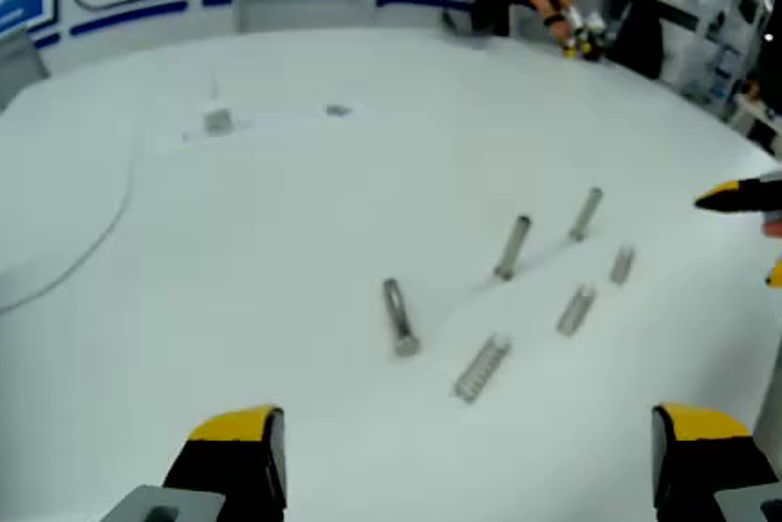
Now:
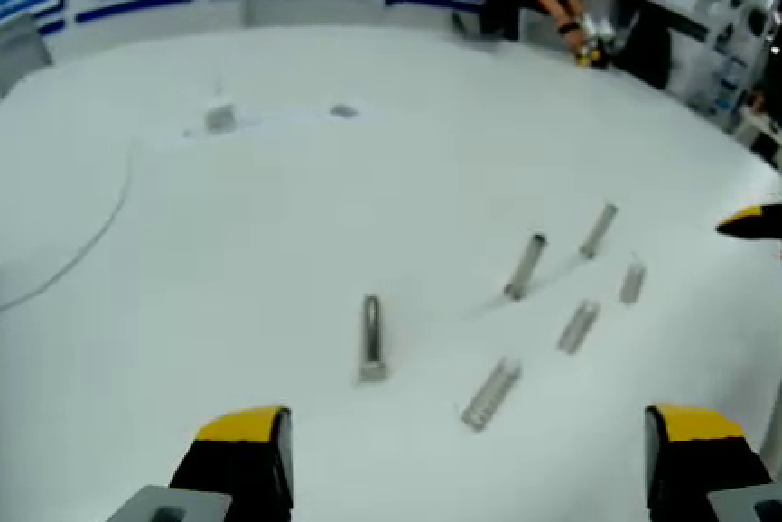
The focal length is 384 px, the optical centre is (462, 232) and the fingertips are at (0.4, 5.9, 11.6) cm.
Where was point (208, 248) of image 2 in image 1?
[210, 243]
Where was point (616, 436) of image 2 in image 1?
[617, 416]
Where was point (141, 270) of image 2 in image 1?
[147, 265]
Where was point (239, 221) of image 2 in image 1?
[239, 216]
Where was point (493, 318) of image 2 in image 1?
[485, 299]
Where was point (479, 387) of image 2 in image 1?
[470, 361]
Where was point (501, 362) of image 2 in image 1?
[491, 337]
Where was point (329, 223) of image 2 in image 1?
[326, 215]
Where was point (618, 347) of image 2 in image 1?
[613, 327]
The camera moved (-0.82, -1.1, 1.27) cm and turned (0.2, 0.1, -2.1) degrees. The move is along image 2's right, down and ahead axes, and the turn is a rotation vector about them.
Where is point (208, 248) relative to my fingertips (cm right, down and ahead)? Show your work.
Match in image 1: (210, 243)
Lens distortion: too large to triangulate
Depth ~ 25.0 cm
Right of the camera ~ -19.6 cm
Down from the camera ~ 1.2 cm
From the fingertips = (right, down, depth) - fingertips = (-19.6, 1.2, 25.0) - (0.4, 5.9, 11.6) = (-20.0, -4.7, 13.4) cm
Between the fingers? no
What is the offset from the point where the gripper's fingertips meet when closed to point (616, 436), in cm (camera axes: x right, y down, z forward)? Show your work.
Match in image 1: (617, 416)
Lens distortion: too large to triangulate
Depth ~ 21.9 cm
Right of the camera ~ 10.4 cm
Down from the camera ~ 13.8 cm
From the fingertips = (right, down, depth) - fingertips = (10.4, 13.8, 21.9) - (0.4, 5.9, 11.6) = (10.0, 7.9, 10.3) cm
Between the fingers? no
